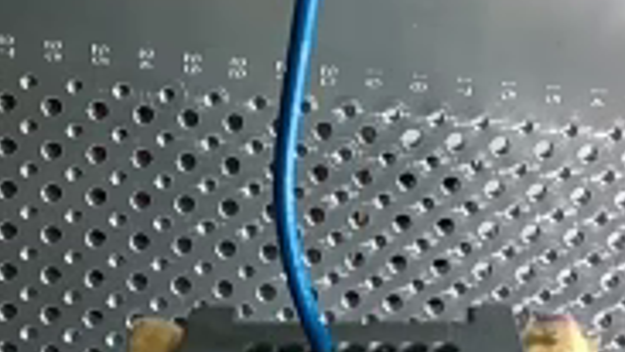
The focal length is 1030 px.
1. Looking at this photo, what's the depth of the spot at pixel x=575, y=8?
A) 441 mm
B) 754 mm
A
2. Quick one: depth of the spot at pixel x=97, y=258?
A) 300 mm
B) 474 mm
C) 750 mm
B
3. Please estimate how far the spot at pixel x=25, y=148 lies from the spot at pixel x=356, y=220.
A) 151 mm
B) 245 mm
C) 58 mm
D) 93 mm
A
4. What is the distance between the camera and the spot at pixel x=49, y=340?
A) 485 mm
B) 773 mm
A
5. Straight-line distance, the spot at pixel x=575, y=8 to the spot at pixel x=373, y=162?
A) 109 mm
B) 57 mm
A
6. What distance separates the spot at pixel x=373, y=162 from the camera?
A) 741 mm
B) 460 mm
B
